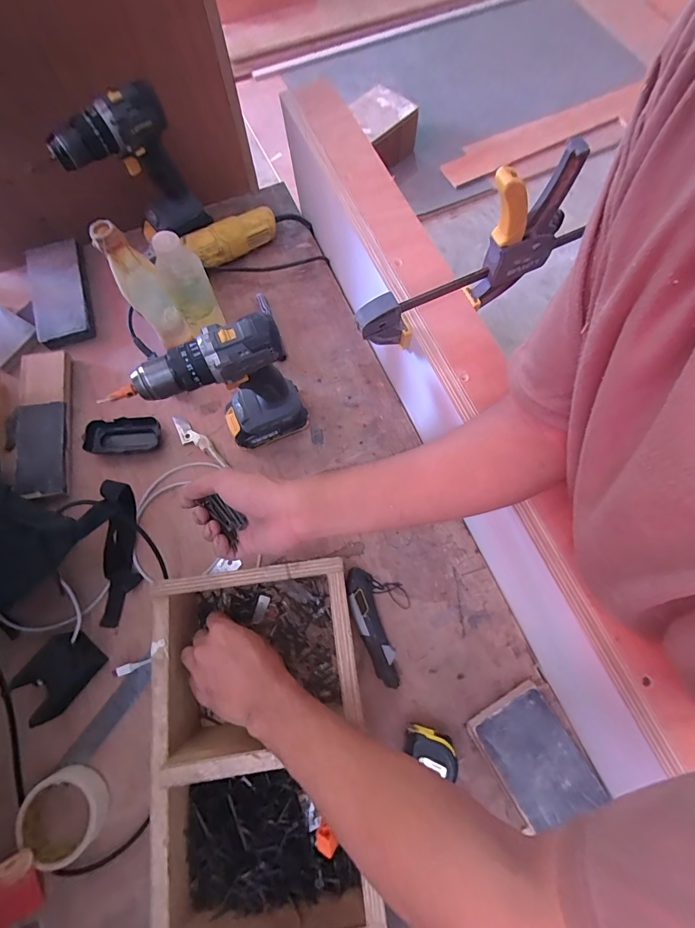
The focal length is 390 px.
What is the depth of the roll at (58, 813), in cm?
45.1
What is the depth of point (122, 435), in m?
0.582
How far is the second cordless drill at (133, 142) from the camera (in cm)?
58.9
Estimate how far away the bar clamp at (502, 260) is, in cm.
39.4
